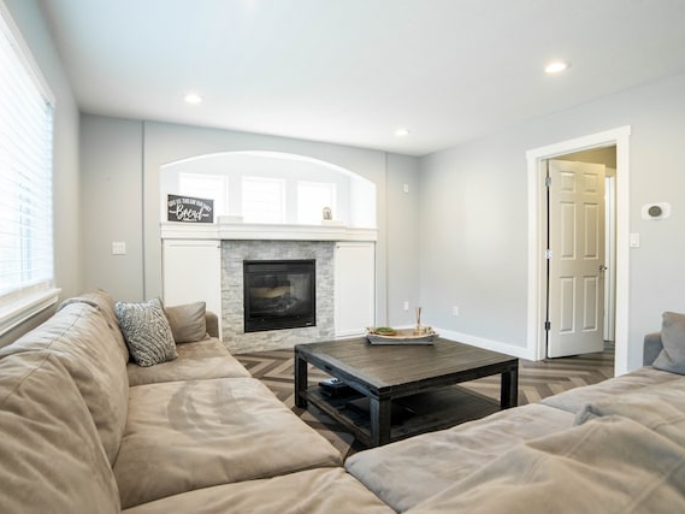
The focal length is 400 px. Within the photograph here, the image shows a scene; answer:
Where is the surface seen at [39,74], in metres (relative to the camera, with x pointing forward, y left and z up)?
(2.07, 1.59, 0.96)

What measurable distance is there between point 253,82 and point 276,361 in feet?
8.49

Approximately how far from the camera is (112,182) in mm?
3816

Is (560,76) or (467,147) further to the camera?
(467,147)

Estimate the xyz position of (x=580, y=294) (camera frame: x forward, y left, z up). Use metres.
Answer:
(4.34, -2.51, -0.39)

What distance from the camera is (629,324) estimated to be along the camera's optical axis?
330 cm

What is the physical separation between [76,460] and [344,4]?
226 cm

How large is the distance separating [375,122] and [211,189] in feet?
9.37

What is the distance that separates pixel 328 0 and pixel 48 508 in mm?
2310

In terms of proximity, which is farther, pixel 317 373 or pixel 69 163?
pixel 317 373

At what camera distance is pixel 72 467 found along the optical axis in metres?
0.73

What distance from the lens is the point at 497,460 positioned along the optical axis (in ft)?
1.81

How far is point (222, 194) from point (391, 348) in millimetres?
4014

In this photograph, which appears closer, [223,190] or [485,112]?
[485,112]

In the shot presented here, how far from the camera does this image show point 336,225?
485cm

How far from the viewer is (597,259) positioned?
4.46 meters

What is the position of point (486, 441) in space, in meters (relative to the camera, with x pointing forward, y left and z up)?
(1.35, -0.48, -0.61)

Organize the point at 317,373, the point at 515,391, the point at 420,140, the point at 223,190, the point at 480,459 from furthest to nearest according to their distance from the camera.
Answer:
the point at 223,190
the point at 420,140
the point at 317,373
the point at 515,391
the point at 480,459

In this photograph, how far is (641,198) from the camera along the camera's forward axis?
322 centimetres

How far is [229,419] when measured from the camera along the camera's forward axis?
1545 millimetres

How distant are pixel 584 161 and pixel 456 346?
123 inches

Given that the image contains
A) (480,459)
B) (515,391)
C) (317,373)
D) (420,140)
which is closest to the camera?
(480,459)

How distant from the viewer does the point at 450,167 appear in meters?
5.03
